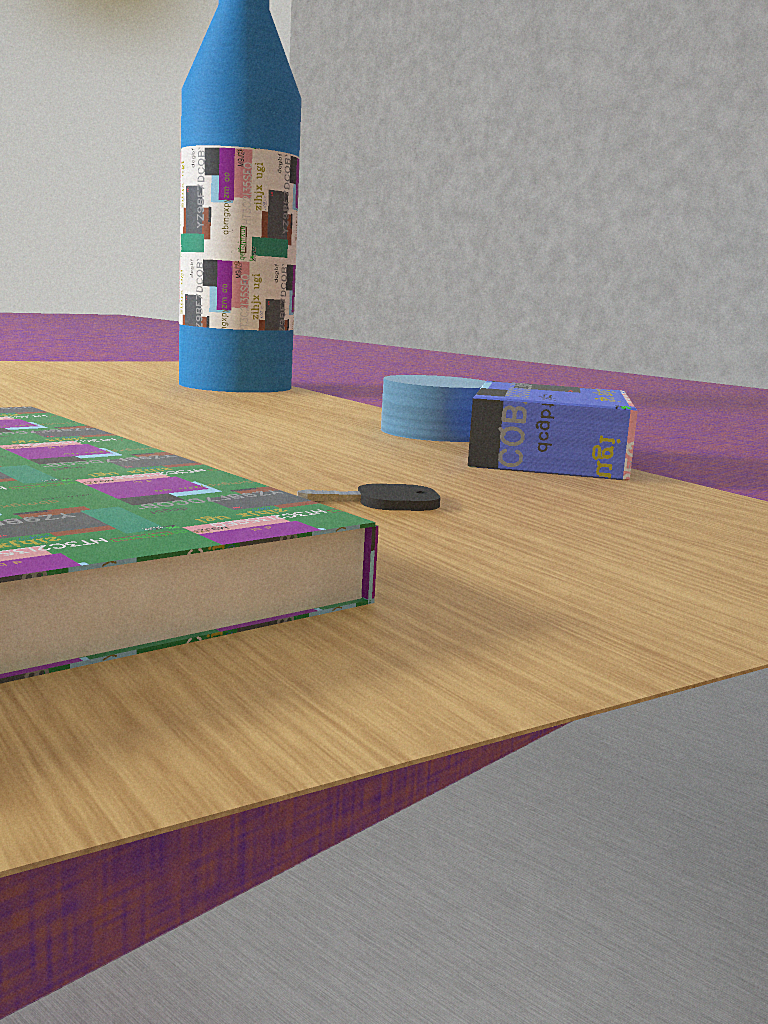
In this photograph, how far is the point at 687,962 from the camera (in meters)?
1.232

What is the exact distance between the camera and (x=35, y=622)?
18.3cm

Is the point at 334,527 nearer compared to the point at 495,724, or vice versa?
the point at 495,724

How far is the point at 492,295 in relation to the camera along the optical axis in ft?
14.997

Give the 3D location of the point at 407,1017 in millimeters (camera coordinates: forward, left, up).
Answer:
(1112, -26, -569)

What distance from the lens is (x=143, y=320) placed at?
1.457 meters

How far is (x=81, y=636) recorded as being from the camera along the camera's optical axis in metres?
0.190

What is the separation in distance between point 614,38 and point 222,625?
4289mm

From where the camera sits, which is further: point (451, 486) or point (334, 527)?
point (451, 486)

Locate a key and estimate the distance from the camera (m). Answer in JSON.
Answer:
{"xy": [382, 496], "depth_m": 0.337}

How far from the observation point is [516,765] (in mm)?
1716

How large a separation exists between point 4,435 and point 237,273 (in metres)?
0.330

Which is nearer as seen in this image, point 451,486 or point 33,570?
point 33,570

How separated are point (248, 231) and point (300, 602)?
0.443 m

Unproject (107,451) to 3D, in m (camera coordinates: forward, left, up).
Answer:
(0.300, 0.084, 0.018)

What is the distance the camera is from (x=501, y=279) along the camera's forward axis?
14.826 feet

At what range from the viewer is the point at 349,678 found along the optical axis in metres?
0.191

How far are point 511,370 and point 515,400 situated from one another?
54.5 cm
